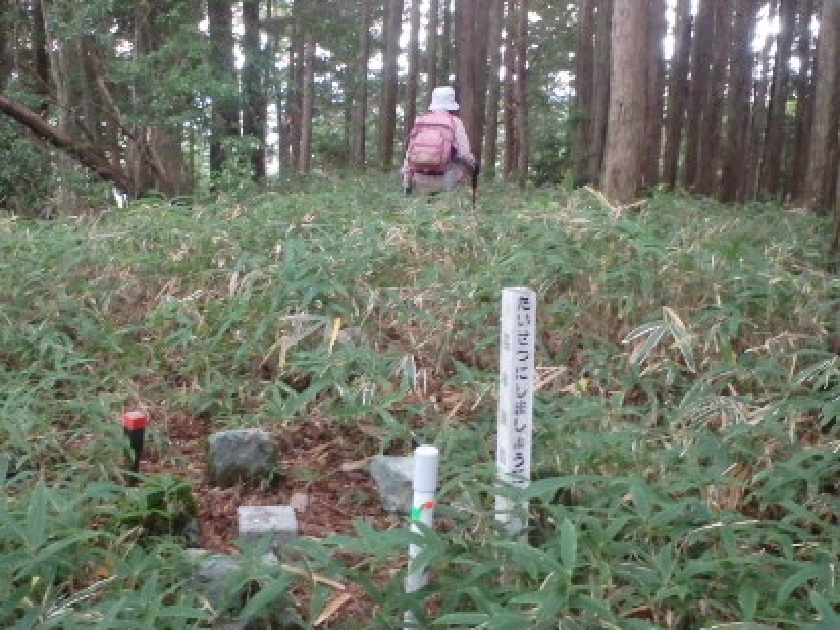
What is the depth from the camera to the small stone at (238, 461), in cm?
320.0
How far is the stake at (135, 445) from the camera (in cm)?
316.6
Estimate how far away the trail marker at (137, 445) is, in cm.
316.6
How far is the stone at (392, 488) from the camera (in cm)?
309.0
